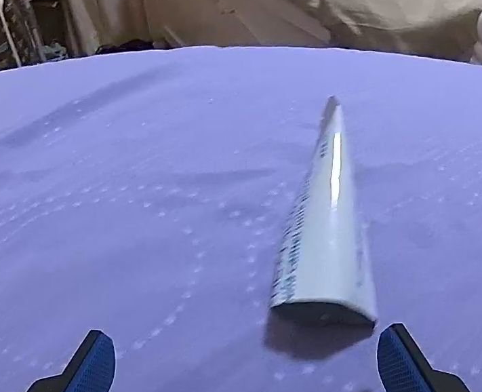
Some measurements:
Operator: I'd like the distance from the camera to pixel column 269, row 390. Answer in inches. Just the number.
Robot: 4.8
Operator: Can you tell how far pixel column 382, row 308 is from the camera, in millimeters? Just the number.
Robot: 142
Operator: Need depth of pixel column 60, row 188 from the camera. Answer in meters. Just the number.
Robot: 0.202
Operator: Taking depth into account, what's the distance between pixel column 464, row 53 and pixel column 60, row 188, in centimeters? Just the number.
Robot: 35.2
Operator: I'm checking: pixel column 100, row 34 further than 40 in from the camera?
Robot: yes
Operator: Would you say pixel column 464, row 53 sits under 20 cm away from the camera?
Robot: no
